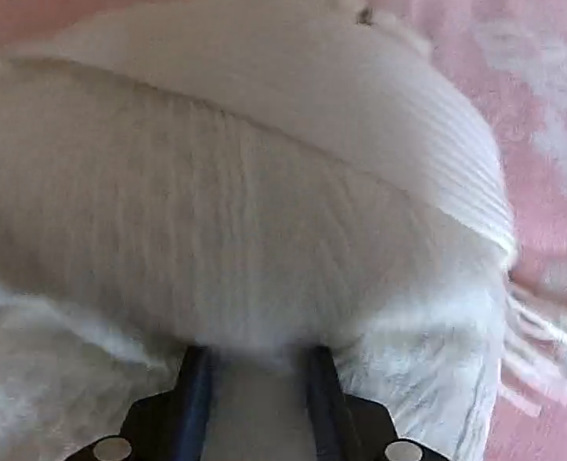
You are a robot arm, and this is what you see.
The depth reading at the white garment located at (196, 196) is 112 mm.
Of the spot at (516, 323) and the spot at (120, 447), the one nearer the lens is the spot at (120, 447).
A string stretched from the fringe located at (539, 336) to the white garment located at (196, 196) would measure 105 mm.
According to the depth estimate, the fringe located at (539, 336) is 127 mm from the camera.
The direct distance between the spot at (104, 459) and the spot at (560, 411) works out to 122 mm.
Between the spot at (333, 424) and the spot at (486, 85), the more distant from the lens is the spot at (486, 85).
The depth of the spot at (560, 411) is 119 mm.
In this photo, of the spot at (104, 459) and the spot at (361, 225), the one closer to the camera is the spot at (104, 459).
